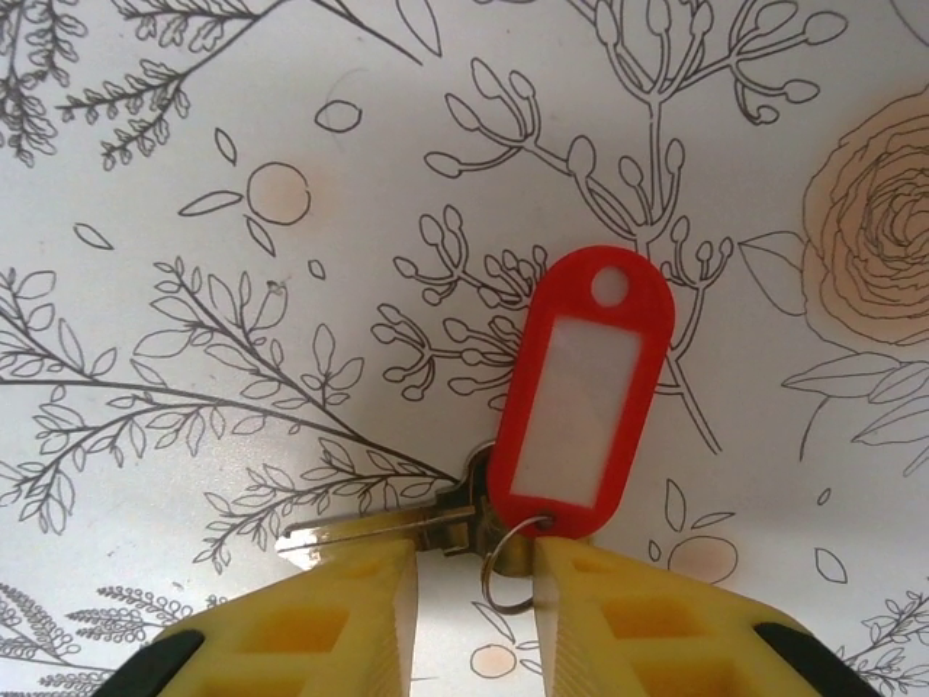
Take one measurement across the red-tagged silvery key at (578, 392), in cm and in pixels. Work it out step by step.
True span ≈ 2.3 cm
Edges: (512, 375), (648, 411)
Apparent span = √((648 - 512)² + (411 - 375)²) = 141 px
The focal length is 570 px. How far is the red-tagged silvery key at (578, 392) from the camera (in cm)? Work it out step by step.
Depth = focal length · true span / apparent span = 570 · 2.3 / 141 = 9.3 cm
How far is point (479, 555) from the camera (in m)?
0.097
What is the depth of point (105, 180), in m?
0.080
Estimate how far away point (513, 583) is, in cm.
10.0
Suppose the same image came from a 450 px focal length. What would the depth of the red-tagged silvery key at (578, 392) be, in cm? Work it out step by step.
Depth = focal length · true span / apparent span = 450 · 2.3 / 141 = 7.3 cm
